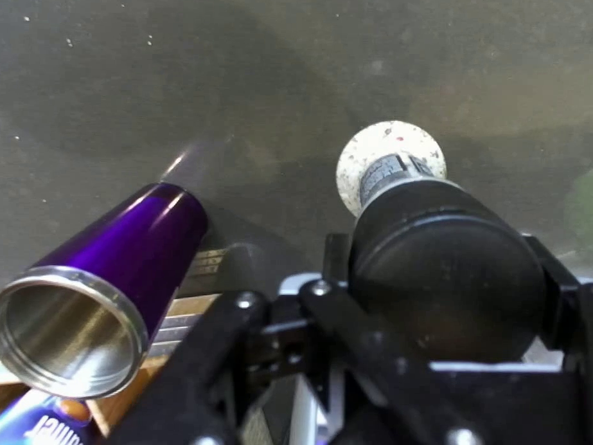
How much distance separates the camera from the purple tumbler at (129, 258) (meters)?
0.282 m
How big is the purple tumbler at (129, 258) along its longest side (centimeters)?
15.9 cm
